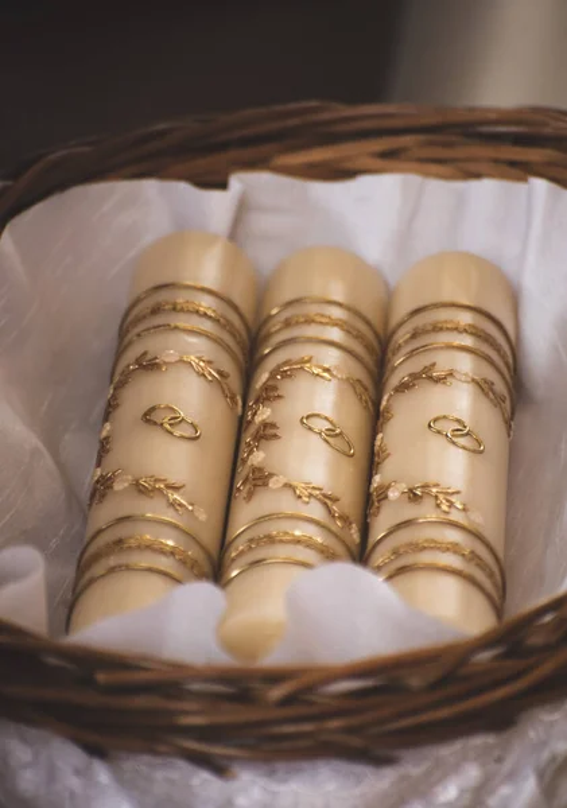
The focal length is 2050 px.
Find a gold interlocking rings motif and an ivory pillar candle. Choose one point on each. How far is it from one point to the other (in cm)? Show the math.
Gold interlocking rings motif: pixel (457, 432), depth: about 88.2 cm
Ivory pillar candle: pixel (301, 438), depth: about 88.7 cm
Gap in the image plane: about 6.7 cm
Depth gap = 88.7 - 88.2 = 0.5 cm
Straight-line distance = sqrt(gap in the image plane^2 + depth gap^2) = sqrt(6.7^2 + 0.5^2) = 6.7 cm
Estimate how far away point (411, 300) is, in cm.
93.8
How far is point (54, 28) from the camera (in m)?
1.15
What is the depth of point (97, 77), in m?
1.14
